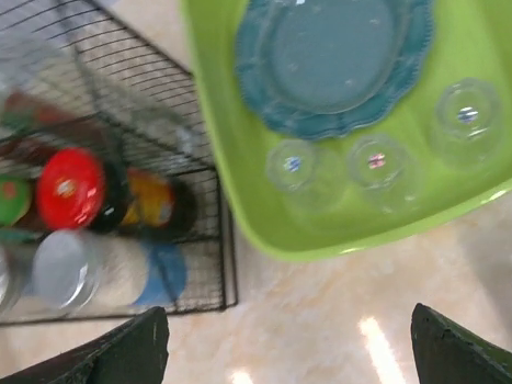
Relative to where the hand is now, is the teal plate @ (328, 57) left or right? right
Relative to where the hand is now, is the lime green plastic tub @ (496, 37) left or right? right
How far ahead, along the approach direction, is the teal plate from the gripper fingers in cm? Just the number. 34.7
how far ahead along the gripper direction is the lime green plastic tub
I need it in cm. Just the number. 30.8
